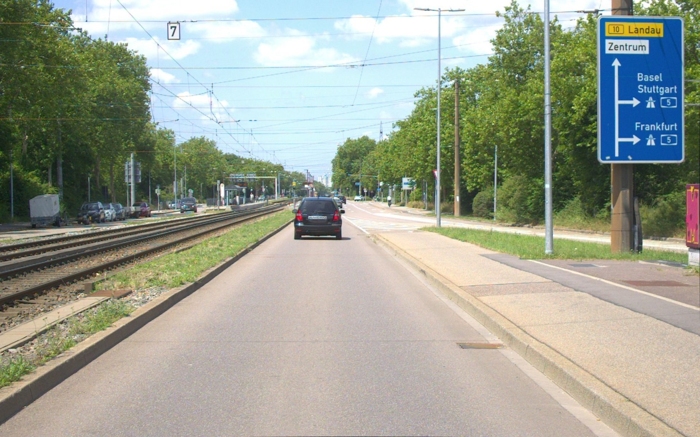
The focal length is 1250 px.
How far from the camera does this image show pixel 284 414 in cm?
869

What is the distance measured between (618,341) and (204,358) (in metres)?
3.87

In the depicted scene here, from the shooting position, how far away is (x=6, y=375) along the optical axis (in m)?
9.16

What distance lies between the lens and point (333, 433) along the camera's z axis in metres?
8.08

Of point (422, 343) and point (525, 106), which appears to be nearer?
point (422, 343)

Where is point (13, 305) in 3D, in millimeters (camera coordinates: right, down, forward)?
(-4627, 1258, 17296)

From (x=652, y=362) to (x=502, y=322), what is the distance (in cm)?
416

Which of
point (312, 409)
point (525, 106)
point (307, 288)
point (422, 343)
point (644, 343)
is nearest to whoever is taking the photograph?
point (312, 409)

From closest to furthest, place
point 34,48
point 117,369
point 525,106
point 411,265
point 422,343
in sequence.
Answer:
point 117,369, point 422,343, point 411,265, point 525,106, point 34,48

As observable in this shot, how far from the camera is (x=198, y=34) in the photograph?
97.8ft

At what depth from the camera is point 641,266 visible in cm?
2287

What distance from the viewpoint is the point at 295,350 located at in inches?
489

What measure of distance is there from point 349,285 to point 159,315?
21.9ft

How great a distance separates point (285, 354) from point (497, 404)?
3.35m

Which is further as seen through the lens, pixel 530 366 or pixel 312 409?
pixel 530 366

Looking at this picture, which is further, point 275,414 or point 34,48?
point 34,48

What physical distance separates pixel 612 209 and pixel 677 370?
5831 centimetres

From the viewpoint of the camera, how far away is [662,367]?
389 inches

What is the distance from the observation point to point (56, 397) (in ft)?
30.8

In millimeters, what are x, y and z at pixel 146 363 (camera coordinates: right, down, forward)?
(-1813, 1334, 11228)

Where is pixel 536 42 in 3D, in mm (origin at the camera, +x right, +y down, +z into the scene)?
(11707, -10557, 77450)

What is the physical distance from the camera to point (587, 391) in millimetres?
9360

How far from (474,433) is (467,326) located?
6657 mm
